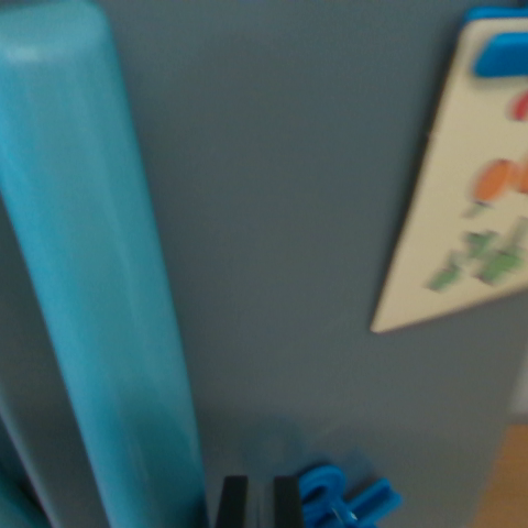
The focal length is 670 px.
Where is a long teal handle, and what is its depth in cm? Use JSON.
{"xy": [81, 275], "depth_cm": 9.4}
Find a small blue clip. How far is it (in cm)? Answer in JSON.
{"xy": [345, 501], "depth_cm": 20.4}
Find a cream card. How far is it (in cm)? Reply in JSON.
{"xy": [488, 209], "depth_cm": 15.6}
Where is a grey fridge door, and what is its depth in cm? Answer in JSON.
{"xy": [301, 253], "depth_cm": 13.5}
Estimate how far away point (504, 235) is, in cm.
16.5
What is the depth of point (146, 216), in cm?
9.7
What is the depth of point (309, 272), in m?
0.140
